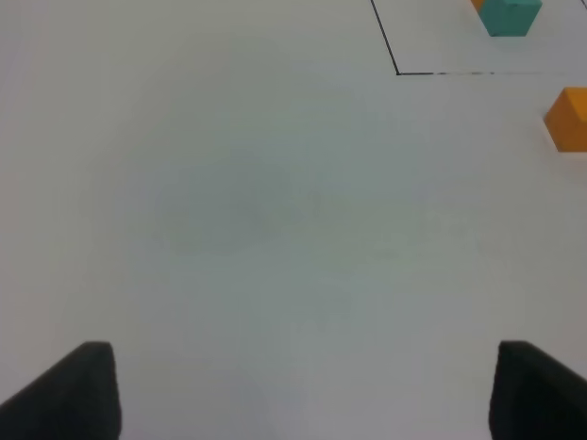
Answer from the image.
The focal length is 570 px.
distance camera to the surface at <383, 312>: 15.3 inches
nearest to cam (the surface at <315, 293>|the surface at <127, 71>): The surface at <315, 293>
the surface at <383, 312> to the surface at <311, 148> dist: 5.9 inches
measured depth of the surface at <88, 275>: 15.0 inches
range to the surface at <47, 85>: 18.5 inches
